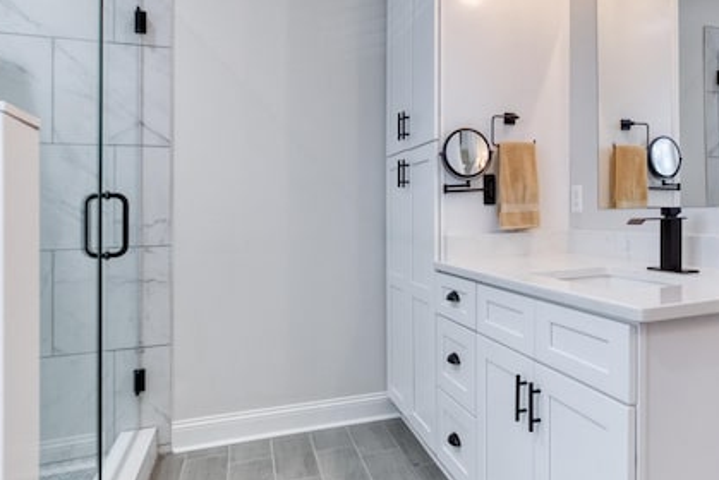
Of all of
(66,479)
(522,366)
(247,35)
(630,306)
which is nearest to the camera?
(630,306)

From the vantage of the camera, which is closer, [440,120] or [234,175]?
[440,120]

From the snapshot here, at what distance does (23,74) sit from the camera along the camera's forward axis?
60.7 inches

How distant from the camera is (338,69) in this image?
95.7 inches

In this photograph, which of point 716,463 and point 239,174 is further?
point 239,174

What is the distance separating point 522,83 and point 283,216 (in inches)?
51.2

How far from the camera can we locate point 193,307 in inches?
92.5

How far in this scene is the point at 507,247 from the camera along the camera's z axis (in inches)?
73.9

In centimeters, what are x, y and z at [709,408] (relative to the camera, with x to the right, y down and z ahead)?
(73, 35, 91)

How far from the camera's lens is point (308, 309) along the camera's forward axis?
8.09 ft

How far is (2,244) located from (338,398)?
187 centimetres

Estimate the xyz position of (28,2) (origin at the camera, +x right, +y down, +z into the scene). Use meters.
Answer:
(-1.04, -0.76, 1.61)

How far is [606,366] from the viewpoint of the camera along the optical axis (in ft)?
3.09

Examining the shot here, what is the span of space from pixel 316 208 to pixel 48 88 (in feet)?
3.86

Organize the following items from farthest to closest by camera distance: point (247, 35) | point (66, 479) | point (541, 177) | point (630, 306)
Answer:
point (247, 35)
point (541, 177)
point (66, 479)
point (630, 306)

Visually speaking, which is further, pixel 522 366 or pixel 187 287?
pixel 187 287

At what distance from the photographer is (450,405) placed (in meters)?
1.72

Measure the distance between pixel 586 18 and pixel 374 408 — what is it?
212 centimetres

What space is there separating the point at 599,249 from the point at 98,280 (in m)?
1.92

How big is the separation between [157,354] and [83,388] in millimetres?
579

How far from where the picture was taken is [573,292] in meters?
1.04

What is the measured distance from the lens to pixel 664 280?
129 cm

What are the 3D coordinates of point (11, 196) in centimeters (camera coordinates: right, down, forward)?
(-62, -8, 93)
